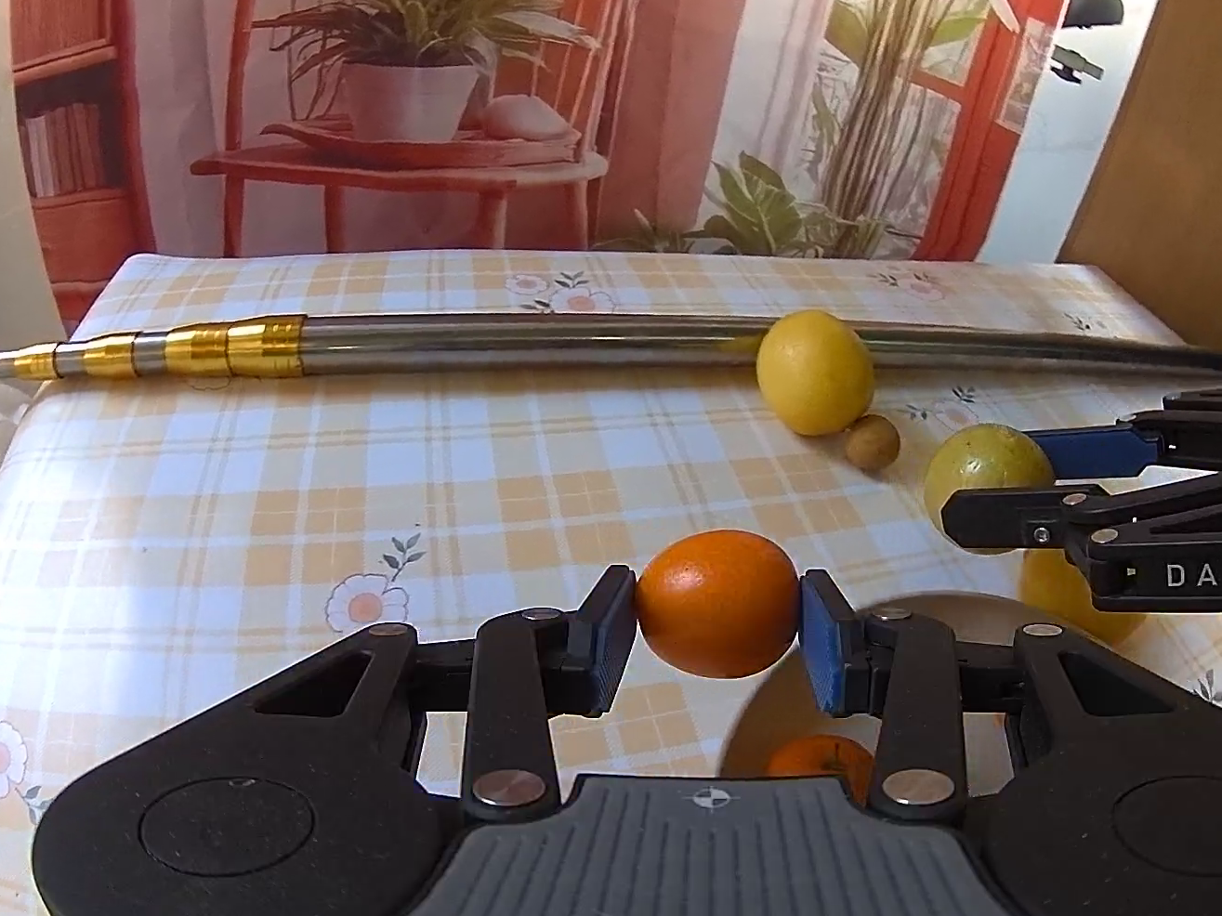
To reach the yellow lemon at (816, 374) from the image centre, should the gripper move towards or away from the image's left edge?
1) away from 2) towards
1
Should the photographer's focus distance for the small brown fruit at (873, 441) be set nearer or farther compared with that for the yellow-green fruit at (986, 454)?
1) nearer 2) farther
2
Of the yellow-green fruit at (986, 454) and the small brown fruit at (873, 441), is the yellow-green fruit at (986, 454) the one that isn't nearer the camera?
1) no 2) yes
1
